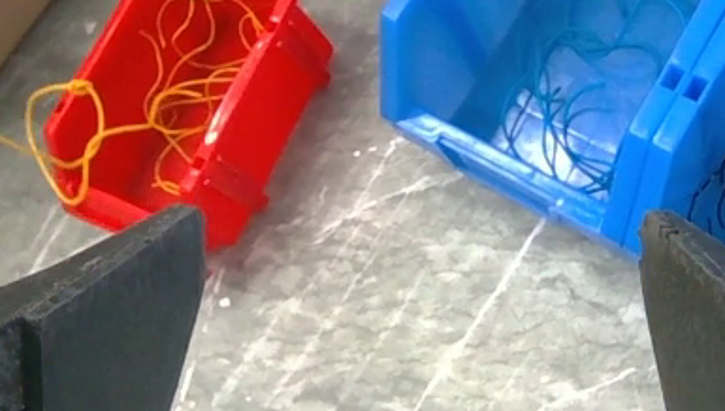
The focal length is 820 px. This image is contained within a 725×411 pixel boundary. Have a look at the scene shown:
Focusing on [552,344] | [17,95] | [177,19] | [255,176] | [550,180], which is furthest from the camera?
[17,95]

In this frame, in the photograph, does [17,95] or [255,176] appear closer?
[255,176]

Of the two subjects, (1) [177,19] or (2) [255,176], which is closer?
(2) [255,176]

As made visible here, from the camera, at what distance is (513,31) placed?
50.0cm

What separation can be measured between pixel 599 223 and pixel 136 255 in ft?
1.008

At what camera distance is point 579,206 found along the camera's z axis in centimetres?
39.9

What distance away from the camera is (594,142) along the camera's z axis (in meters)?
0.460

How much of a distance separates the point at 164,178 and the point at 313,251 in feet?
0.407

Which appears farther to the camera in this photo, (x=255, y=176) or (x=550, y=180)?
(x=255, y=176)

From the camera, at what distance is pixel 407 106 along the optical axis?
0.449 m

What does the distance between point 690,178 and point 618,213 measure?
44 mm

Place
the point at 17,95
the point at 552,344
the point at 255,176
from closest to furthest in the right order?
the point at 552,344, the point at 255,176, the point at 17,95

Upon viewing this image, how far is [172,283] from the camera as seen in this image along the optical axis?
0.137 metres

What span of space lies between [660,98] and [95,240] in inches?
15.38

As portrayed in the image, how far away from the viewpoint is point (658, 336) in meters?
0.132

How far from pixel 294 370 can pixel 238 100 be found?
15.9 centimetres

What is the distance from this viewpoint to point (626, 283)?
43.4 centimetres

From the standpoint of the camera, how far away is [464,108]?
49.8cm

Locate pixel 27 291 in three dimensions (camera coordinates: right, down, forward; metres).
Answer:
(-0.041, 0.010, 0.106)

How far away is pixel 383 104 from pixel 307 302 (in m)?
0.132

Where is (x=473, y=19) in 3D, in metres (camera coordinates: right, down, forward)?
(0.065, -0.107, 0.462)

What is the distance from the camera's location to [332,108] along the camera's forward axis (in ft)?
1.759

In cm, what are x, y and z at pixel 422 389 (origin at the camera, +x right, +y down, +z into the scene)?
(3.5, 10.0, 46.0)
